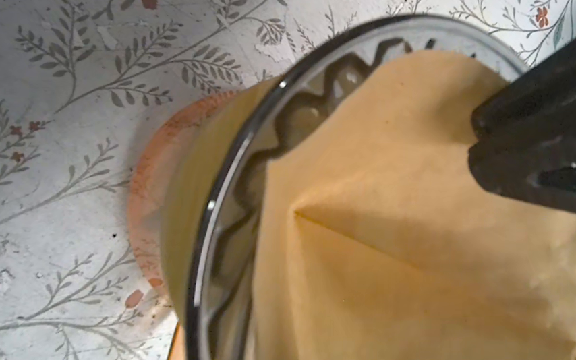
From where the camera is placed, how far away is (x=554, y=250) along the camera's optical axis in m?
0.126

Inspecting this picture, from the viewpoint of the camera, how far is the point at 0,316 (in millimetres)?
215

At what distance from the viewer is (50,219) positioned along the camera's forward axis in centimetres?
21.8

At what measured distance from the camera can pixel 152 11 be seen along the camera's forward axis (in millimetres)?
226

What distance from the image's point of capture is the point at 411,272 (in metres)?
0.145

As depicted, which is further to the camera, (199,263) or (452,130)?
(452,130)

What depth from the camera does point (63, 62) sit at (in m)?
0.215

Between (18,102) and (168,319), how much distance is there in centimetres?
11.0

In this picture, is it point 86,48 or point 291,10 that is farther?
point 291,10

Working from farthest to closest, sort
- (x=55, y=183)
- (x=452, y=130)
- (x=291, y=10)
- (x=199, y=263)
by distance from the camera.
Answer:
(x=291, y=10) → (x=55, y=183) → (x=452, y=130) → (x=199, y=263)

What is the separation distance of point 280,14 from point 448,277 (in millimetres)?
165

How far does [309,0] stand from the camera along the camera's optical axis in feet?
0.829

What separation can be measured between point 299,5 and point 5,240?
0.550 feet

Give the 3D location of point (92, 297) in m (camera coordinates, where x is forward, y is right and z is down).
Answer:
(0.226, -0.082, 0.047)

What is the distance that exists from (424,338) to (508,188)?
50 millimetres

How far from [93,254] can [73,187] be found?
0.095 ft

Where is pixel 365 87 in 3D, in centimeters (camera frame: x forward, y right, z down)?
(10.1, 1.8, -2.0)

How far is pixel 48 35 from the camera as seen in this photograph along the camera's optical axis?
0.698 feet

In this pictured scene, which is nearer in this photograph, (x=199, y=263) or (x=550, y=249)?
(x=199, y=263)

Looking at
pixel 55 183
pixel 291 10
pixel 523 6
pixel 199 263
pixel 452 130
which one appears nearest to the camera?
pixel 199 263

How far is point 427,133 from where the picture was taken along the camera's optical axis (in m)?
0.119

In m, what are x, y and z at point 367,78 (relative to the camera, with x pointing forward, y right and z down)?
(0.099, 0.019, -0.021)

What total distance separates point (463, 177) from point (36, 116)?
7.01 inches
